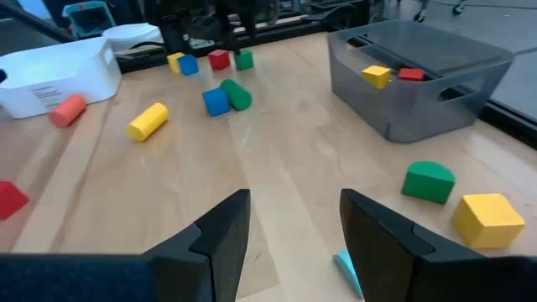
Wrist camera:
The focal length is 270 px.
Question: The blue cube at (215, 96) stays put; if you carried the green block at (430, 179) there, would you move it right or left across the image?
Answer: left

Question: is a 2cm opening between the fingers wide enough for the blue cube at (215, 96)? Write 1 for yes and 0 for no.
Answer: 0

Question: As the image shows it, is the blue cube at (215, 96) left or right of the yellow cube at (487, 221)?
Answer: left

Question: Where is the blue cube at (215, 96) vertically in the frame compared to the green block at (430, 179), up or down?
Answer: up

